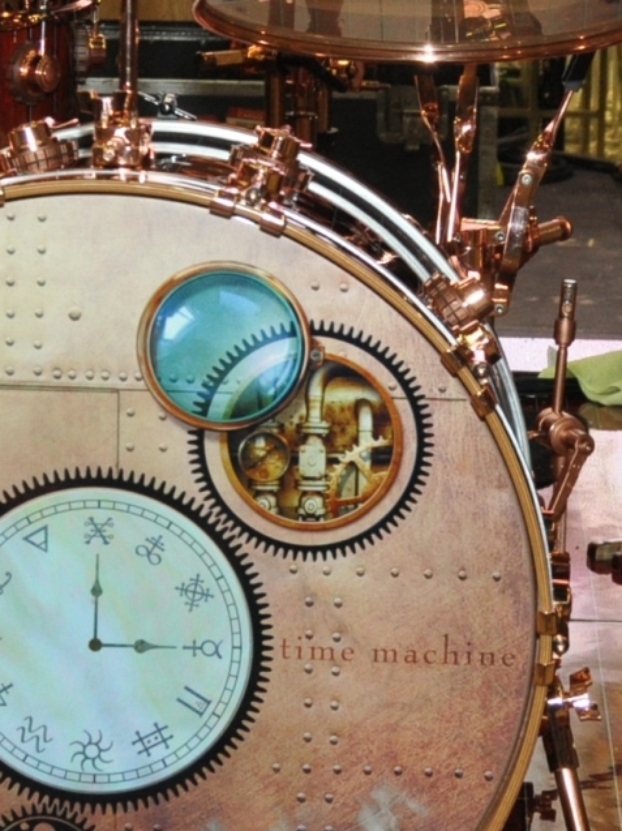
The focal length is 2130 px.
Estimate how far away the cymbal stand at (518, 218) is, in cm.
312.1
